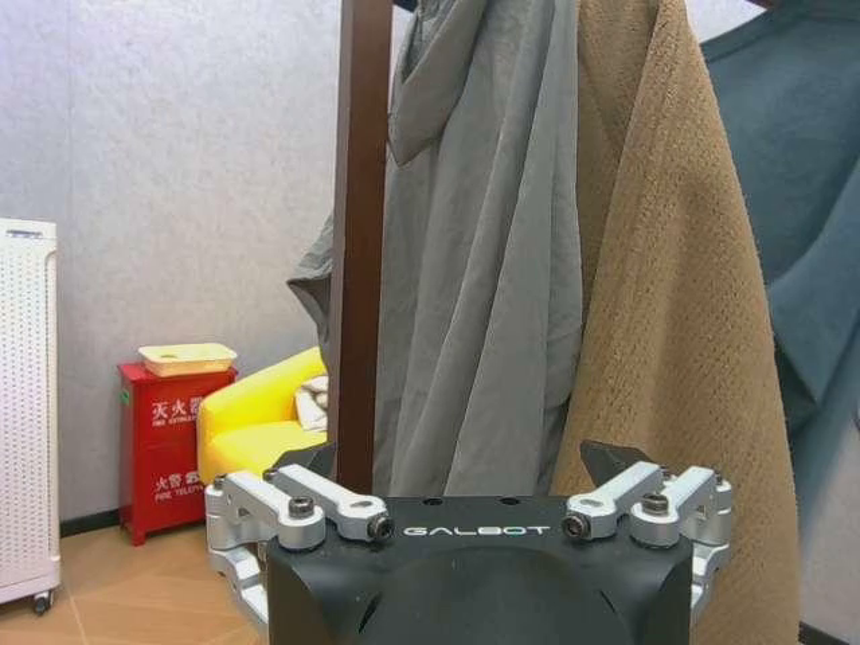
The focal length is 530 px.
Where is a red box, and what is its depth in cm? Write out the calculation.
Position in the image: (159, 480)
Opposite edges: (178, 376), (178, 524)
Size in the image = 524 − 376 = 148 px
Physical size ≈ 48.7 cm
Depth = focal length × physical size / size in the image = 530 × 48.7 / 148 = 174.4 cm
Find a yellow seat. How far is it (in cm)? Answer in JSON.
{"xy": [249, 426], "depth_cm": 166.8}
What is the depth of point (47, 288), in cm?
125.9
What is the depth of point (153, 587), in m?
1.417
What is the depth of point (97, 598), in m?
1.360
